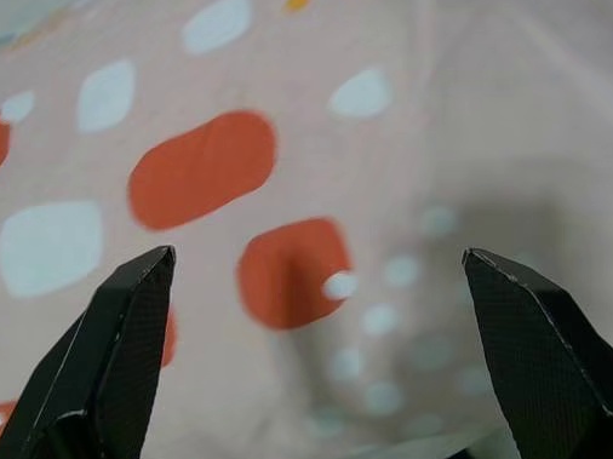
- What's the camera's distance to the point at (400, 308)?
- About 6.3 inches.
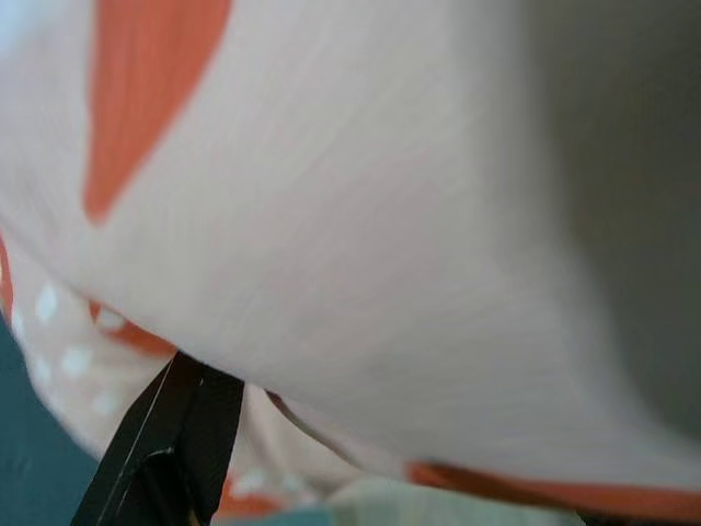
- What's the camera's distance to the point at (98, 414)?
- About 4.7 inches.
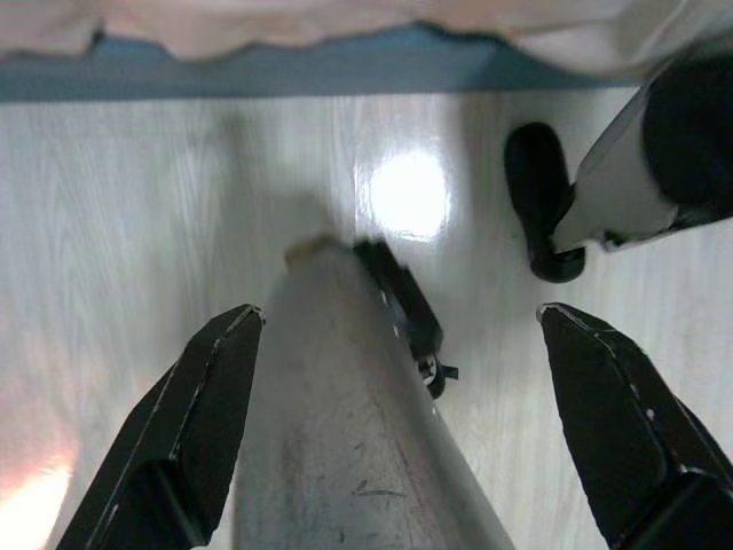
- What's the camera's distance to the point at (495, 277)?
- About 23.1 inches.
